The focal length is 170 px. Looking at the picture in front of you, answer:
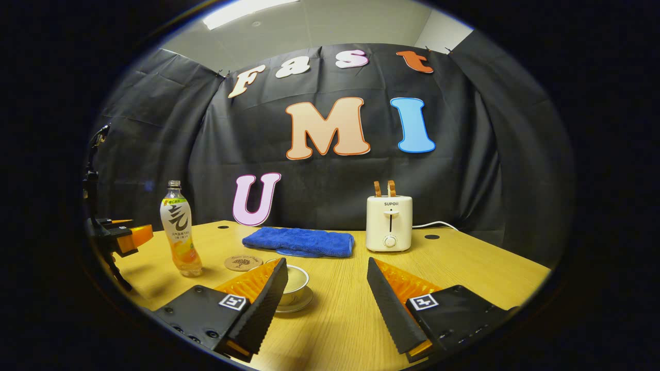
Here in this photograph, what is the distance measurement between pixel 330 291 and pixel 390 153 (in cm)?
63.8

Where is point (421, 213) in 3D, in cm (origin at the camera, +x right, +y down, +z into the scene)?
(40.1, 12.3, 65.0)

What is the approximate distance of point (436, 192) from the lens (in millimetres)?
626

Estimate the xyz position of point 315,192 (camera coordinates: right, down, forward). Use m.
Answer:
(-0.070, 0.020, 0.785)

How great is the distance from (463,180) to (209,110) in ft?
5.86

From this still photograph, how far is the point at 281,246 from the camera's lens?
0.44 meters

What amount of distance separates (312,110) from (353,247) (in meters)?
0.72

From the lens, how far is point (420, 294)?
7.2 cm

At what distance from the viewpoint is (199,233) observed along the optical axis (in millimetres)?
520

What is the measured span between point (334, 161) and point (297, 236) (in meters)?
0.41

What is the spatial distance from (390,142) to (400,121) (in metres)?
0.14

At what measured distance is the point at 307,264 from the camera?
377mm

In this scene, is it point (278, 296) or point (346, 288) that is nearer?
point (278, 296)

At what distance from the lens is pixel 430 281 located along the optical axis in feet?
0.76

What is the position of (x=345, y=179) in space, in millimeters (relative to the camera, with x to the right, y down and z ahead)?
(69, -52, 741)

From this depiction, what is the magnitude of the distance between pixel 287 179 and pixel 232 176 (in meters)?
0.41

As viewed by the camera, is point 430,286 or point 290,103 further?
point 290,103

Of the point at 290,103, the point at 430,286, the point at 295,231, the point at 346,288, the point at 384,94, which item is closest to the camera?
the point at 430,286

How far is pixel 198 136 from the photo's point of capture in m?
0.92

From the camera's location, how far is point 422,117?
2.049 feet

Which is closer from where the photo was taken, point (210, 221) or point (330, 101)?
point (330, 101)

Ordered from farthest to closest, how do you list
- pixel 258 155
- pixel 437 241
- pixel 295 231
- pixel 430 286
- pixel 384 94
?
1. pixel 258 155
2. pixel 384 94
3. pixel 295 231
4. pixel 437 241
5. pixel 430 286

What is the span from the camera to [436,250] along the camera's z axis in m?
0.39
